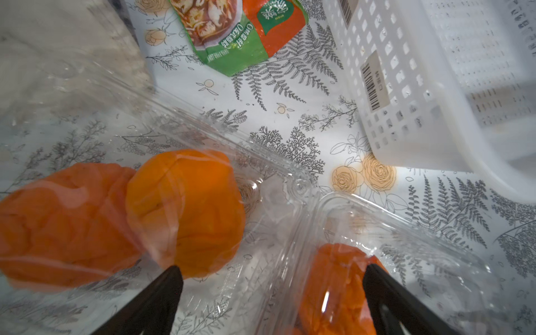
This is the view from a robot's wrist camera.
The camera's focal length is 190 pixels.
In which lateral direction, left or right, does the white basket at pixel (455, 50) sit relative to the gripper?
Right.

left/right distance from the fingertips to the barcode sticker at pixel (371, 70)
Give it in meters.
Right by 0.081 m.

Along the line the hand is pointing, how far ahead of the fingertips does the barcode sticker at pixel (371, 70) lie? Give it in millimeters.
105 mm.

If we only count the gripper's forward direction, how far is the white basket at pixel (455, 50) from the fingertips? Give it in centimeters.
21.9 cm.

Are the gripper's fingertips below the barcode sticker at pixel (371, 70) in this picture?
Yes.

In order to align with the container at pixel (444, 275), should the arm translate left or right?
Right.

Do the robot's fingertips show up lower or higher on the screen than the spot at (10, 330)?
Higher.

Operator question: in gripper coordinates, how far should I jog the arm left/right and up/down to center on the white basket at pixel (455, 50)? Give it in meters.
Right by 0.239 m / up by 0.104 m.

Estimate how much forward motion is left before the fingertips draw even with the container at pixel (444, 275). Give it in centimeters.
5.6 cm.

